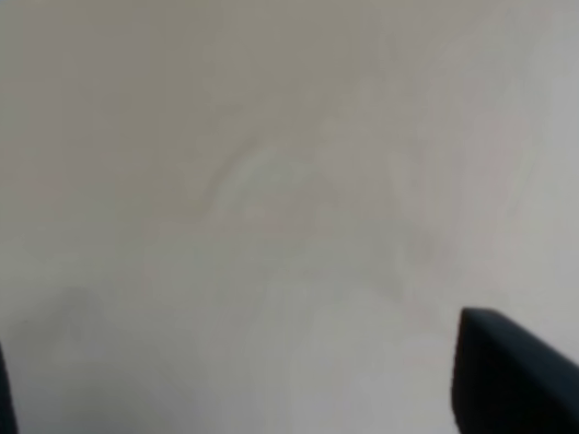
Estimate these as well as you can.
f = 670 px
Input: Is the spot at 446,385 more in the foreground than the spot at 430,178? Answer yes or no.
Output: Yes
Input: how far away is the spot at 269,9 from the camera in this shot
Give it in centimetres.
Output: 53.4cm
Input: How far back from the lens is the spot at 312,297? Give it in centimetres.
Output: 40.7cm
